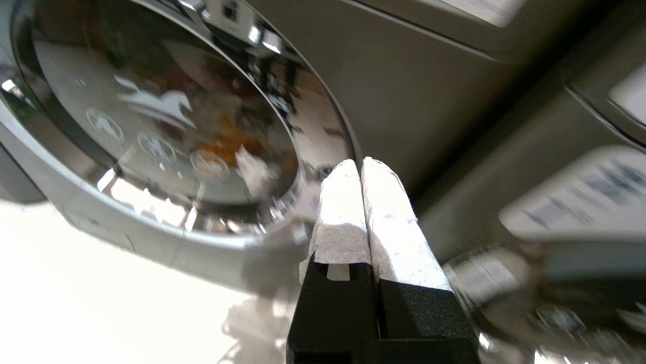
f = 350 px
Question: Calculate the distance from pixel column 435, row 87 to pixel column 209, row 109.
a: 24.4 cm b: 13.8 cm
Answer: a

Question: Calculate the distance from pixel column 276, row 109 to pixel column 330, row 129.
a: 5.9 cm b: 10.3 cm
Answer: a

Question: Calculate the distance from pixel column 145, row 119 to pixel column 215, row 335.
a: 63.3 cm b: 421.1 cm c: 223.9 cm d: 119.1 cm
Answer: a

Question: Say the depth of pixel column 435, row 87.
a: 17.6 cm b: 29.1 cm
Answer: b

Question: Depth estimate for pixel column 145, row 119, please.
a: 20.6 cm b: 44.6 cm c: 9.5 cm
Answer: b

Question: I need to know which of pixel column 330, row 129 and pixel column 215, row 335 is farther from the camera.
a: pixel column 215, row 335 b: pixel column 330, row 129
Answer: a

